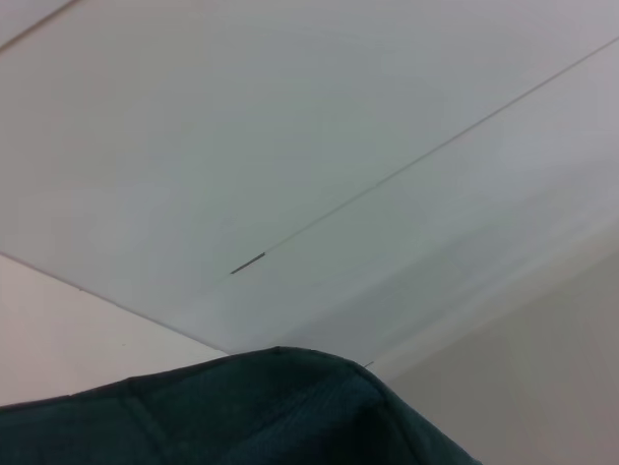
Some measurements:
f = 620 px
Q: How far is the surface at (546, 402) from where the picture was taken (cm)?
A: approximately 137.7 cm
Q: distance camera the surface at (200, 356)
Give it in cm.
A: approximately 76.5 cm
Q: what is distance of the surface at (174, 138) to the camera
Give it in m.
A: approximately 0.445 m
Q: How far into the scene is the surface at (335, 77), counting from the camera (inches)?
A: approximately 18.4 in
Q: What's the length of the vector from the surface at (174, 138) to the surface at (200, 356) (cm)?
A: approximately 39.1 cm
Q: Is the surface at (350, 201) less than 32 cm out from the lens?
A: no
